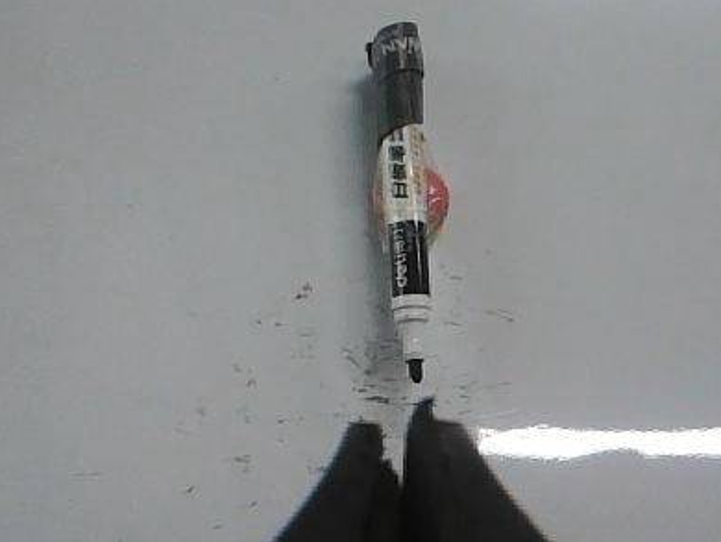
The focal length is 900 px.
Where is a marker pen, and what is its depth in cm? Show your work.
Pixel: (394, 52)
Endpoints: (393, 25), (410, 374)
Apparent size = √((410 - 393)² + (374 - 25)²) = 349 px
True size ≈ 13.1 cm
Distance = focal length × true size / apparent size = 900 × 13.1 / 349 = 33.8 cm
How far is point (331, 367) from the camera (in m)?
0.344
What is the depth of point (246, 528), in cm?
33.1
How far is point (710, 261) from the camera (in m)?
0.352
